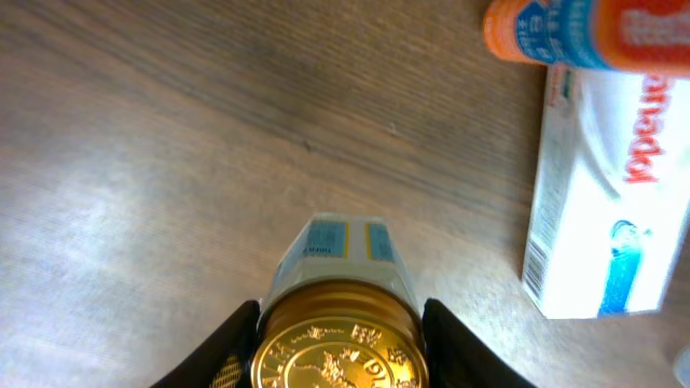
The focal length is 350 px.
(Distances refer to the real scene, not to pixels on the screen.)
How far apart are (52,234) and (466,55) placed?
222 mm

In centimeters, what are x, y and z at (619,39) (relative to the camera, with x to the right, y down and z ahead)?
(5.7, -3.2, 7.2)

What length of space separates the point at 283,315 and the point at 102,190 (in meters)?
0.145

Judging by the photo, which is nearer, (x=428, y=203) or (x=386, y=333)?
(x=386, y=333)

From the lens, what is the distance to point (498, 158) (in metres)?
0.159

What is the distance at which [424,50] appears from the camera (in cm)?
14.2

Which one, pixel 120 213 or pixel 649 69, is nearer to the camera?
pixel 649 69

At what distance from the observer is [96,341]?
0.212 metres

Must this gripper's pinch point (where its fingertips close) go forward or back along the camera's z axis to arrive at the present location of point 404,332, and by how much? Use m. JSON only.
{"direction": "back", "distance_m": 0.021}

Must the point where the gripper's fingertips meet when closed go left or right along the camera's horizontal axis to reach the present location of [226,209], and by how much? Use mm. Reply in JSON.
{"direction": "left", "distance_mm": 58}

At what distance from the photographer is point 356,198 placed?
169 millimetres

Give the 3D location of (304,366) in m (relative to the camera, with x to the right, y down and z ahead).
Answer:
(-0.009, 0.037, 0.076)

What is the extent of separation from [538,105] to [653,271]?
0.288 feet

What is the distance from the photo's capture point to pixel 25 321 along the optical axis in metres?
0.208

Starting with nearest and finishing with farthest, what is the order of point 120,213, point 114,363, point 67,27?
point 67,27, point 120,213, point 114,363

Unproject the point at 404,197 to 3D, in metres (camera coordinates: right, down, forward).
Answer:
(0.028, 0.001, 0.168)

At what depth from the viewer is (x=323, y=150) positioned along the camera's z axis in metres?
0.160

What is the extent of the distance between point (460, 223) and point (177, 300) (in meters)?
0.160

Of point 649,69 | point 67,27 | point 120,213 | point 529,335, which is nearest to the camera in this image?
point 649,69

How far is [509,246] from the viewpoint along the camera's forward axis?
0.176 metres

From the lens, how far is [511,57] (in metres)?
0.127

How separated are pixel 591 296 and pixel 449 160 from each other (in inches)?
3.48

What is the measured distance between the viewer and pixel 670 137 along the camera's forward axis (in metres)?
0.126

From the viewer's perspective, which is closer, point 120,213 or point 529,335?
point 120,213

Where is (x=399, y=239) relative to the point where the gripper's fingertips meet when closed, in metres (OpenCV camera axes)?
(0.028, -0.011, 0.081)

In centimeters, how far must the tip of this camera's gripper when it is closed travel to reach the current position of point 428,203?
8.9

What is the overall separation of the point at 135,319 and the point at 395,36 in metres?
0.208
